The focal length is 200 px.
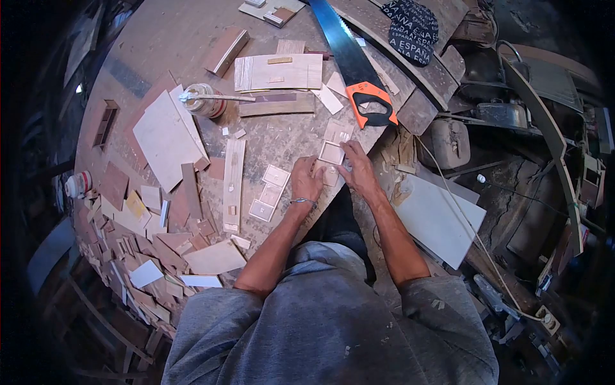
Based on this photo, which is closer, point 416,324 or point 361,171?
point 416,324

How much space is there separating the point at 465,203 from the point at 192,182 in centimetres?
115.5

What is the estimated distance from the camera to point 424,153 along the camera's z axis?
3.799 feet

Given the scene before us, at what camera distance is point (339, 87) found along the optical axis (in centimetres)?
47.3

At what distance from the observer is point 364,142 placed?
52.9cm

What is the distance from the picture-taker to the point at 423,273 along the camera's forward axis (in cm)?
33.7

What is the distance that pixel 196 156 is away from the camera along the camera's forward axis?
18.13 inches

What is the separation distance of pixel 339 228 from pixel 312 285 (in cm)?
43.3

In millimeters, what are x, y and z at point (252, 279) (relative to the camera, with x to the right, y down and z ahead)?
(-123, 150, 331)

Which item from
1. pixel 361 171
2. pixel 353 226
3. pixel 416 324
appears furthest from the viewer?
pixel 353 226

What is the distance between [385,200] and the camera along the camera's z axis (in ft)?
1.45

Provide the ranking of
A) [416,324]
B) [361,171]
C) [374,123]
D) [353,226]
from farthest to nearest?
[353,226] > [374,123] > [361,171] > [416,324]

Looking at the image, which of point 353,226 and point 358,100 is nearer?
point 358,100

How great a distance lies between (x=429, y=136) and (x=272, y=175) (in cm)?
100.6

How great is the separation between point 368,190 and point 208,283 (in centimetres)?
62.0

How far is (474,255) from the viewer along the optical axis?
0.79 metres

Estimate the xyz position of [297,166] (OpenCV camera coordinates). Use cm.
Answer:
(-5.2, -8.0, 47.6)

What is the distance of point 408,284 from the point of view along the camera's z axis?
0.33 metres

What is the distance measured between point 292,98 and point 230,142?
0.20 metres

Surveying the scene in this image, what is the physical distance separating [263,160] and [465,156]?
3.825ft

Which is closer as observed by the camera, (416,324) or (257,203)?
(416,324)

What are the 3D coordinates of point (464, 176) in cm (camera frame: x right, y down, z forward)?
(112.2, -17.5, 120.5)

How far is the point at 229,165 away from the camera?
0.49m
